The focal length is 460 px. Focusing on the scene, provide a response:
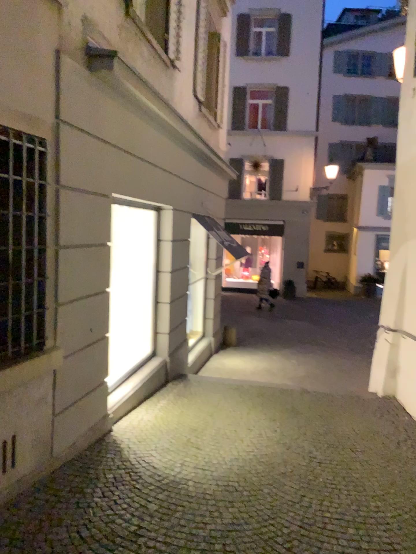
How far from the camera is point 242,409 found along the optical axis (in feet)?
16.4

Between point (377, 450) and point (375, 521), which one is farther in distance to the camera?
point (377, 450)

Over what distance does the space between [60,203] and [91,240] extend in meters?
0.53

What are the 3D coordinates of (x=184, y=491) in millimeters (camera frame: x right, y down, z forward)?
(-160, 1534, 3209)

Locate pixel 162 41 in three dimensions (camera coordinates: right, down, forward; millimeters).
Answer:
(-469, -2419, 4852)

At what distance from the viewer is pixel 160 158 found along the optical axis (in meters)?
4.94

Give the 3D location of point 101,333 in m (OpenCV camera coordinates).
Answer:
(-0.87, 0.52, 3.83)

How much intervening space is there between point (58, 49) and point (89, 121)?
0.53 meters

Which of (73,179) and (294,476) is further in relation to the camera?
(294,476)

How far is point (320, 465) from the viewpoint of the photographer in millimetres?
3770

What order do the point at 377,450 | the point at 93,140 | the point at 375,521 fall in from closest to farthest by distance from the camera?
the point at 375,521
the point at 93,140
the point at 377,450

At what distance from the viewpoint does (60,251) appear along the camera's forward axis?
311 centimetres

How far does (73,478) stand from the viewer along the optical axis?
3184 millimetres

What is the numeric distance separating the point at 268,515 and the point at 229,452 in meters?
0.96

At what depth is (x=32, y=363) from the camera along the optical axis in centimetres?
288

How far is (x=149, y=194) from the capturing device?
15.5ft

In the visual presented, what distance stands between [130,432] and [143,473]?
0.74m

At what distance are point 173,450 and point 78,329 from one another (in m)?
1.33

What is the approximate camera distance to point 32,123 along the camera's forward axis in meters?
2.76

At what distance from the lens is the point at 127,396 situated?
4.72 metres

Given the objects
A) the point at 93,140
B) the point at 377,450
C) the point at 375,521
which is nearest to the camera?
the point at 375,521

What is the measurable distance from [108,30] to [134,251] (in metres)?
1.99
